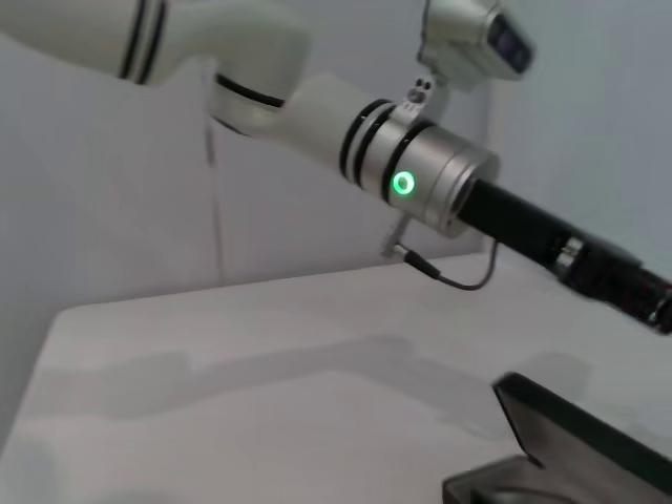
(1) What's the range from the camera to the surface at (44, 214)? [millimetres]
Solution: The camera is 737 mm from the surface at (44, 214).
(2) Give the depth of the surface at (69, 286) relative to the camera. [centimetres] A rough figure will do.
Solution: The surface at (69, 286) sits about 77 cm away.
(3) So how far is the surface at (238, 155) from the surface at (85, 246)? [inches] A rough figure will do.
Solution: About 8 in apart.
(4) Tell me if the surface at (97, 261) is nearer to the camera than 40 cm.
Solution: No
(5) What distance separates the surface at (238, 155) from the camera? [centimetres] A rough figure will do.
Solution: About 79 cm.
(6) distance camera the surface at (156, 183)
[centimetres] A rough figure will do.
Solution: About 77 cm.
